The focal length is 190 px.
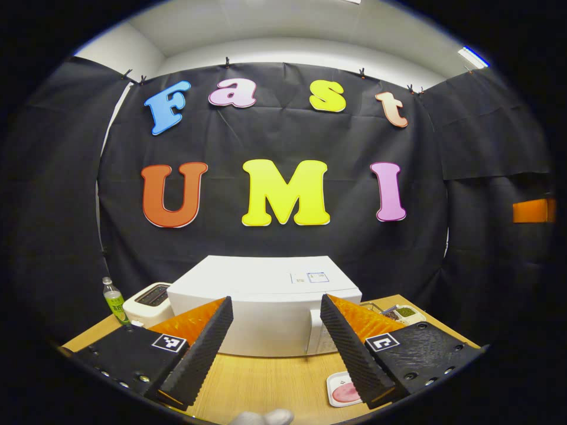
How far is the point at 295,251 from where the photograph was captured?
682 millimetres

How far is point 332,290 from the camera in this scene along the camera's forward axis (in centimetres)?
31.9

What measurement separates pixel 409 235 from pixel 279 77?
1.043m

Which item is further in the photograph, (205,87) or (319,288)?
(205,87)

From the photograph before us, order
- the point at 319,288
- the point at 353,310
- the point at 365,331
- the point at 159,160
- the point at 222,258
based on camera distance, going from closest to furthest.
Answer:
the point at 365,331, the point at 353,310, the point at 319,288, the point at 222,258, the point at 159,160

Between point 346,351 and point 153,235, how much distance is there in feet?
2.479

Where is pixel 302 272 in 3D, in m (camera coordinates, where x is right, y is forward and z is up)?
(0.045, 0.417, -0.158)

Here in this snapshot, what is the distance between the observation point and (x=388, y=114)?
0.727 meters

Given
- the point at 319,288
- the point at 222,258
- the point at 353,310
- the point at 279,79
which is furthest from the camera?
the point at 279,79

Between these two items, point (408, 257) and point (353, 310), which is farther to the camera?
point (408, 257)

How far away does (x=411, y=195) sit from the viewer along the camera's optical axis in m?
0.716

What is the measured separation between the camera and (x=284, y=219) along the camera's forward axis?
0.683m

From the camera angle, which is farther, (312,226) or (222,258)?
(312,226)

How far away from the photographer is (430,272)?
704mm

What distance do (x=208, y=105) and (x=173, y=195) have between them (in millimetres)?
469

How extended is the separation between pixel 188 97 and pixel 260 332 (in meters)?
1.021

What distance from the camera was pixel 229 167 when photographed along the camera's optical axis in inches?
26.26

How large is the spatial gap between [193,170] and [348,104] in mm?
771

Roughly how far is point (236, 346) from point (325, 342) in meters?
0.191

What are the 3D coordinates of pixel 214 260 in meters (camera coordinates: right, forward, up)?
(-0.193, 0.484, -0.152)

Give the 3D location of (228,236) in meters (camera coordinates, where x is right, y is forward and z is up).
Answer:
(-0.199, 0.656, -0.100)

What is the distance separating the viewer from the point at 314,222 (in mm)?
691

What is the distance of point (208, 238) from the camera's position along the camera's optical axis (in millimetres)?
642
